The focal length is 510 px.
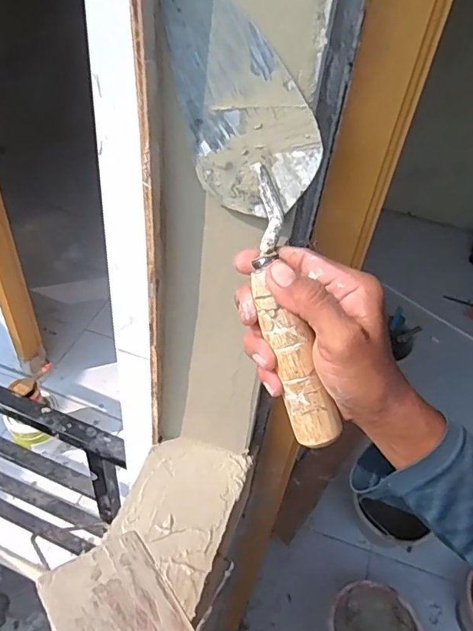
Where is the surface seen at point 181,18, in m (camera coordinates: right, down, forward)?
(-0.033, -0.177, 0.312)

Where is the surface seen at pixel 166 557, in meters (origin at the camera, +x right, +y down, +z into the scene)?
(-0.072, 0.248, 0.506)

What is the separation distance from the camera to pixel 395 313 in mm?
1959

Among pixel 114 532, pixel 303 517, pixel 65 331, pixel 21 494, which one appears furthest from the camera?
pixel 65 331

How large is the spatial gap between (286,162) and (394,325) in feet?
5.722

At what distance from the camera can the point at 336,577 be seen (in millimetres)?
1466

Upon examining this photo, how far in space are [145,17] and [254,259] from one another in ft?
0.504

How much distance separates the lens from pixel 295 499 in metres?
1.547

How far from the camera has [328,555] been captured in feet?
4.911

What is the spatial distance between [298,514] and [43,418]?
2.983 feet

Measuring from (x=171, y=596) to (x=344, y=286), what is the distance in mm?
260

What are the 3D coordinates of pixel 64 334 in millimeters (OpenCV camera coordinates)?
(-751, 87, 2205)

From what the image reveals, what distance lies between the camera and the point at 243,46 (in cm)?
31.0

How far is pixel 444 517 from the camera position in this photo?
37.3cm

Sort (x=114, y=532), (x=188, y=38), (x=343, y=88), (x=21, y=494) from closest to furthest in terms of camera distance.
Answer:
(x=188, y=38) < (x=343, y=88) < (x=114, y=532) < (x=21, y=494)

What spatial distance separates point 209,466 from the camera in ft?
1.894

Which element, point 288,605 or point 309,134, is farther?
point 288,605

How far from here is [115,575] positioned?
1.215ft

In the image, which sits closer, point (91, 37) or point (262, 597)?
point (91, 37)

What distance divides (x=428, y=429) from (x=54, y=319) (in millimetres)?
2046

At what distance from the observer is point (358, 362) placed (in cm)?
31.1

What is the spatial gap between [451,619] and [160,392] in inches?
51.71
